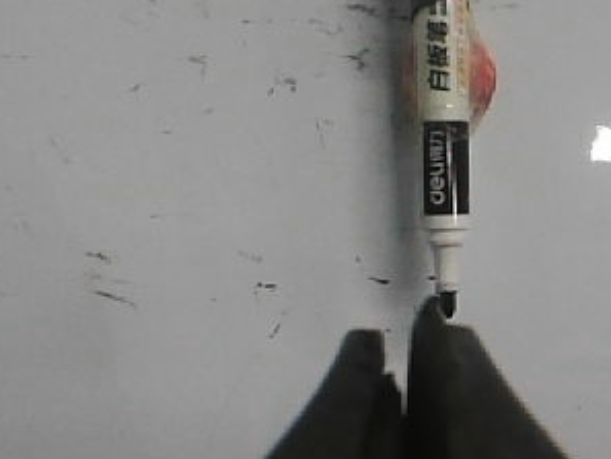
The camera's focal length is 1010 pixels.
1. Report the depth value at the whiteboard at 5,31.
(A) 33.6 cm
(B) 47.9 cm
A
2. Distance of point 247,66 from the lens?
(A) 33.2 cm
(B) 22.2 cm
A
3. how far is the whiteboard at 5,31 from point 3,243 in real life
(A) 14.3 cm
(B) 3.3 cm
(C) 1.6 cm
(D) 6.8 cm
D
